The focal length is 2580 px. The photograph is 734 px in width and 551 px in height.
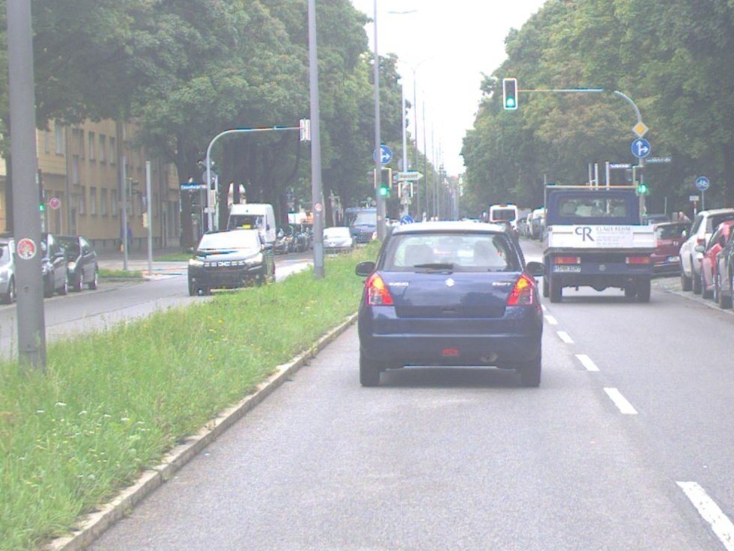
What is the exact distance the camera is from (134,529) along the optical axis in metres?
12.5

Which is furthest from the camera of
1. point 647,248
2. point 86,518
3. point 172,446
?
point 647,248

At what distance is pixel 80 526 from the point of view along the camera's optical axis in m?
11.6

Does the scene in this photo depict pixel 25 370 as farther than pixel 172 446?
Yes

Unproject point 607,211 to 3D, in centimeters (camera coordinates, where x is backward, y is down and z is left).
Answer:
(-5020, -125, -469)

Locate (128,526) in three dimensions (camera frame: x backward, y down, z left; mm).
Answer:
(-12535, 1203, 1152)

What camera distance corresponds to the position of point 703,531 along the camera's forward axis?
12549 millimetres

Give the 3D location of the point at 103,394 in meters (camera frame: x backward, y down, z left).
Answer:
(-15.34, 0.70, 1.56)

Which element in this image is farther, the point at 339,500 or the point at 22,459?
the point at 339,500

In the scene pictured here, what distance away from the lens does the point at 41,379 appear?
15.9 meters

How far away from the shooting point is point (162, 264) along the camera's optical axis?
79.1 metres

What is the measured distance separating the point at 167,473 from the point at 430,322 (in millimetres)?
8257

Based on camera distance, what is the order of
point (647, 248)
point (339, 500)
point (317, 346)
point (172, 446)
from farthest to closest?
point (647, 248) > point (317, 346) > point (172, 446) > point (339, 500)

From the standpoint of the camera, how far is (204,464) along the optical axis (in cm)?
1554

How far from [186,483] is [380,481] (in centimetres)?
119

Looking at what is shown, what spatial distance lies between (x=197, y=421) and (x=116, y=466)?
123 inches

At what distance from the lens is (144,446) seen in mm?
13795

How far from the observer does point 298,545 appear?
477 inches

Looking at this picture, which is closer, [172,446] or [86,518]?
[86,518]

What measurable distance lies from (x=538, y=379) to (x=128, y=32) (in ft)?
138

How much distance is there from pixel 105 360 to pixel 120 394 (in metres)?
3.06

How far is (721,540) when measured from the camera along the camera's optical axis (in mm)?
12389

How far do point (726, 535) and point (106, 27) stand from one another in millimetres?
63632
